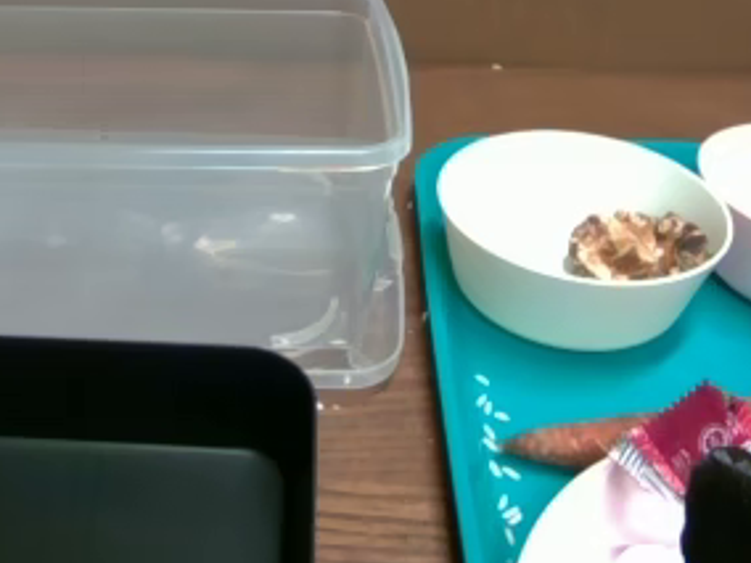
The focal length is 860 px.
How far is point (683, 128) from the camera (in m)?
0.536
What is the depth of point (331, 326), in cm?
35.9
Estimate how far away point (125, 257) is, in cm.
32.2
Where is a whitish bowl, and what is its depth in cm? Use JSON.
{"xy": [527, 183], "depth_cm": 40.7}
